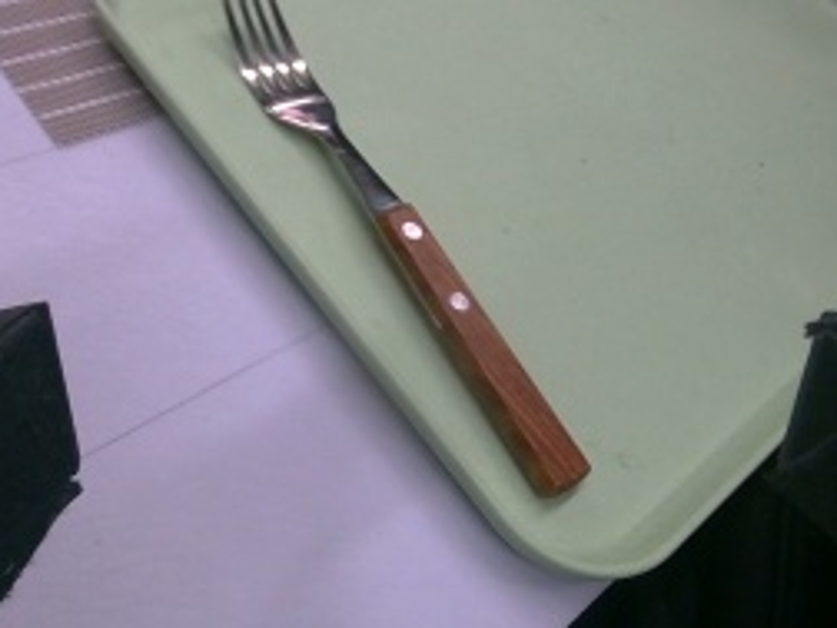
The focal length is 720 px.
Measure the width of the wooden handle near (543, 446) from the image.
16 mm
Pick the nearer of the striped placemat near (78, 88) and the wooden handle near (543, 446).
the wooden handle
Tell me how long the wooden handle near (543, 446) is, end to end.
98 mm
